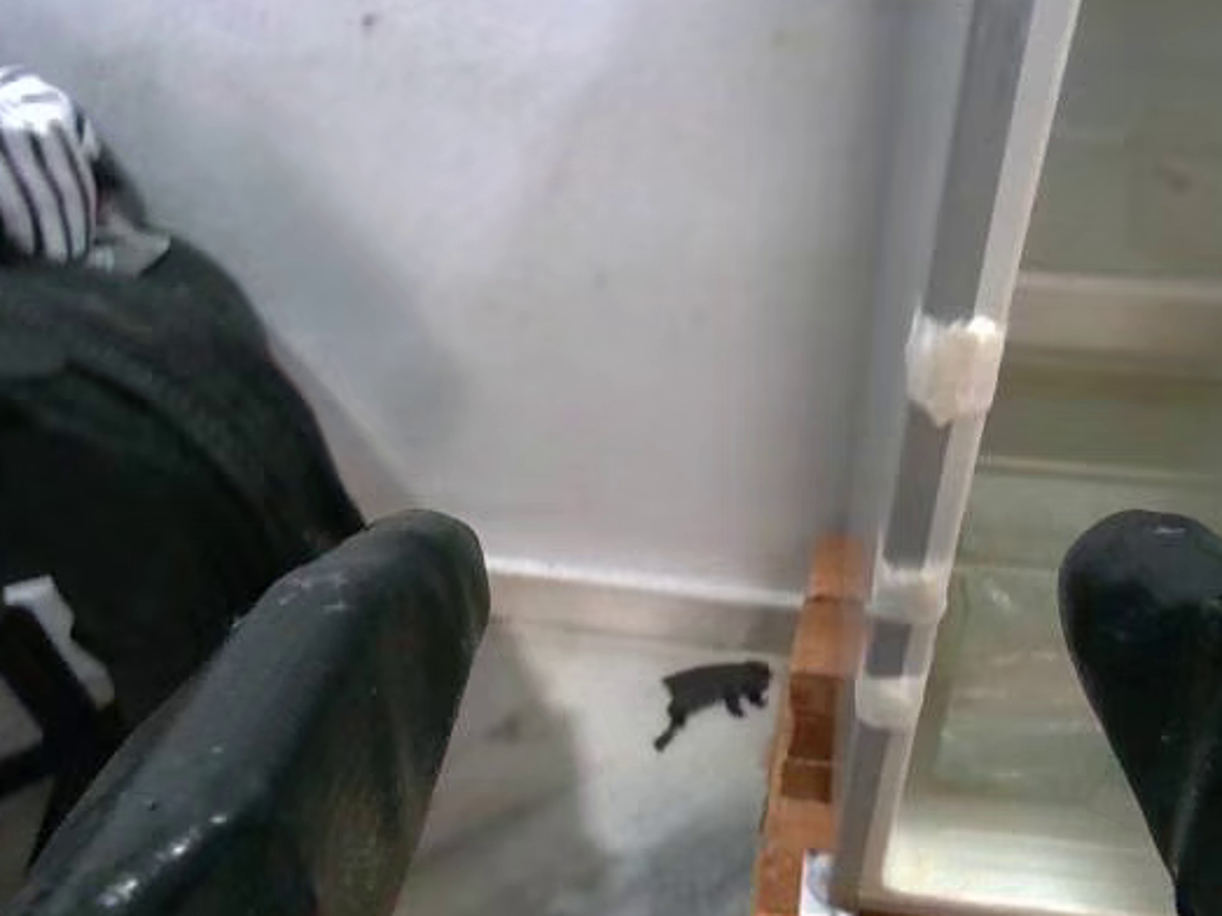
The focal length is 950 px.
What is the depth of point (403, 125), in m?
0.82
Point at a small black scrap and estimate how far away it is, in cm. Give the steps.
Location: (709, 685)
Edge pixels: (666, 712), (769, 668)
Size in pixels = sqrt((769 - 666)^2 + (712 - 668)^2) = 112 px
True size ≈ 12.9 cm
Depth = focal length * true size / size in pixels = 950 * 12.9 / 112 = 109.4 cm
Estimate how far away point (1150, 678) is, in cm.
8.5
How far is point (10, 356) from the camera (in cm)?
50.7
